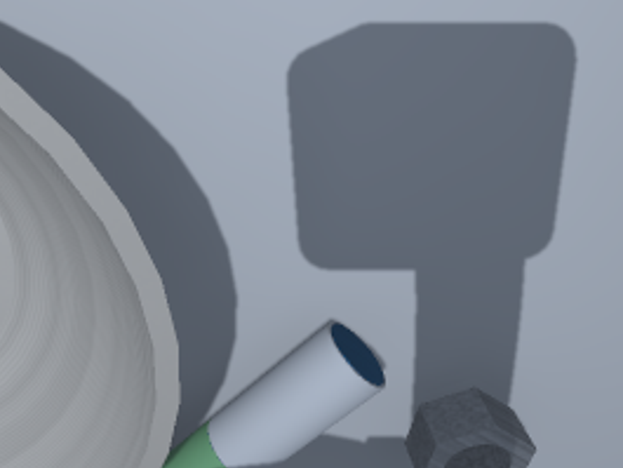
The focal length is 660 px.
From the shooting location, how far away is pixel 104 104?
93mm

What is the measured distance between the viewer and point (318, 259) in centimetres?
11.5

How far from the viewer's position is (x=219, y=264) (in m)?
0.11

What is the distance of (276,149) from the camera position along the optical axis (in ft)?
0.34

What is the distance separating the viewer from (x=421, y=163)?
0.11m

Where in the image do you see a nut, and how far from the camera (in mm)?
(461,429), 131 mm

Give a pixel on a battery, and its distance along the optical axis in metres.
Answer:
(266,424), 0.116 metres
